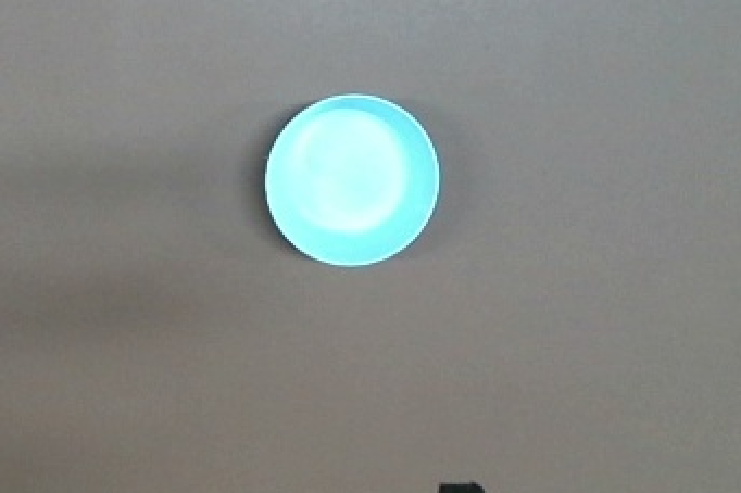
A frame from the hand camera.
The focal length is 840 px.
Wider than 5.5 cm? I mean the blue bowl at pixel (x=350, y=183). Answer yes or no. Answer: yes
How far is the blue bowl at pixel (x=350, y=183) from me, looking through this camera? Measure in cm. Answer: ~61.3 cm
